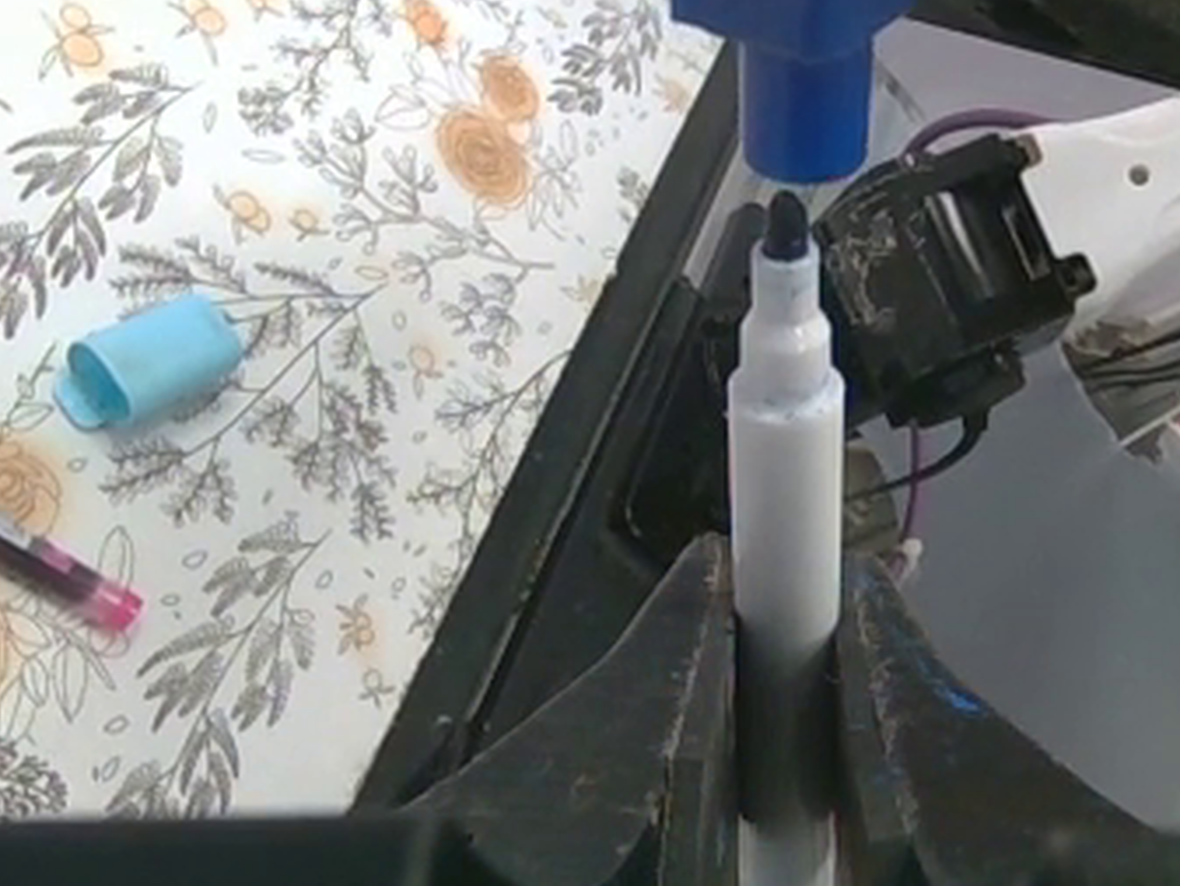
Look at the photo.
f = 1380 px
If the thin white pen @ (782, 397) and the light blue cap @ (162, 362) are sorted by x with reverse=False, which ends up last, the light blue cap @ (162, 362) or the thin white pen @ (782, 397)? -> the thin white pen
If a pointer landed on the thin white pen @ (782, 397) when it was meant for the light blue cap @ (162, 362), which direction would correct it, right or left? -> left
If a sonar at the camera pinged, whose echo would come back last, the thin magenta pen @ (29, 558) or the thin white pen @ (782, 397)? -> the thin magenta pen
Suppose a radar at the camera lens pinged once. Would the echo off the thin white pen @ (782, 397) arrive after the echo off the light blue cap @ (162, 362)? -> no
